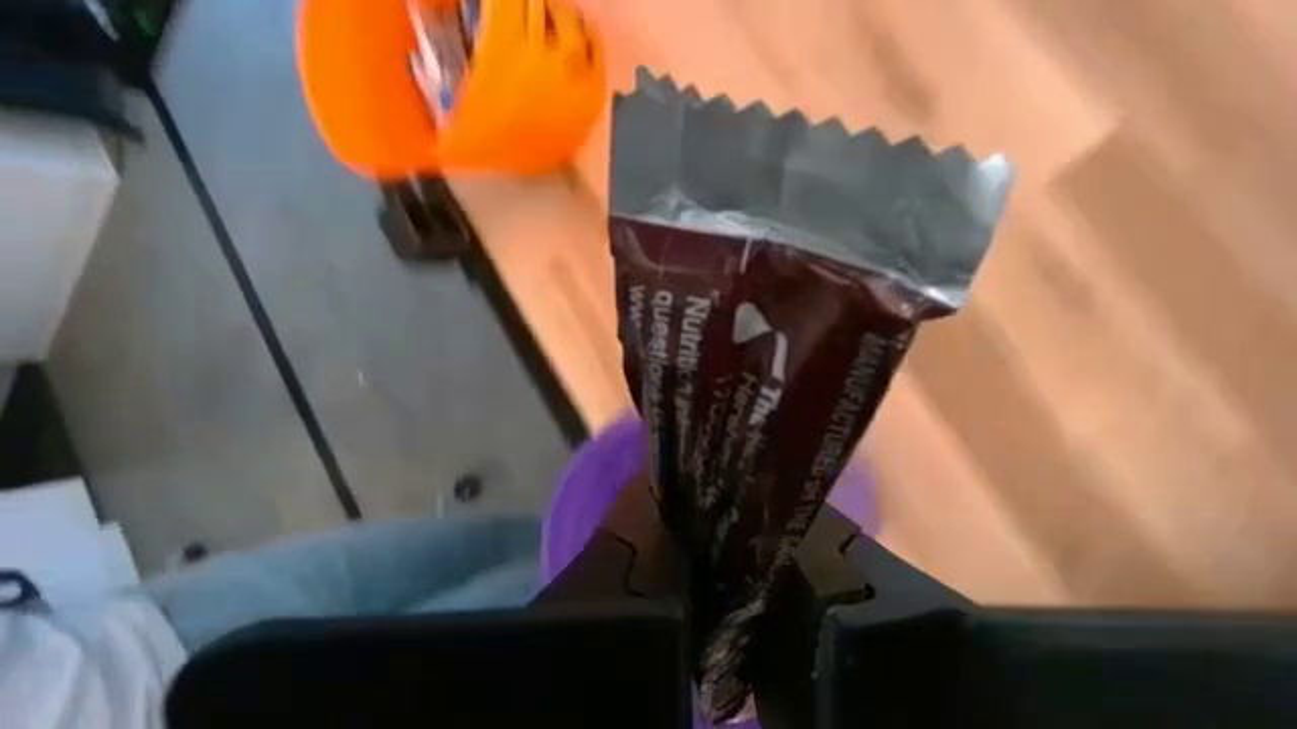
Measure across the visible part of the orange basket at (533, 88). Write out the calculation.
Physical size ≈ 16.8 cm
Edge pixels: (304, 90), (604, 90)
Size in the image = 604 − 304 = 300 px
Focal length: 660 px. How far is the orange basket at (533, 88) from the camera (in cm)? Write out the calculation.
Distance = focal length × physical size / size in the image = 660 × 16.8 / 300 = 37.0 cm
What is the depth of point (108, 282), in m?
2.687
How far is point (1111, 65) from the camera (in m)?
0.275
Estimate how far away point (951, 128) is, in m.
0.308
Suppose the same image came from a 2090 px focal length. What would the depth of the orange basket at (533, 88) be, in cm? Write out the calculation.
Distance = focal length × physical size / size in the image = 2090 × 16.8 / 300 = 117.0 cm
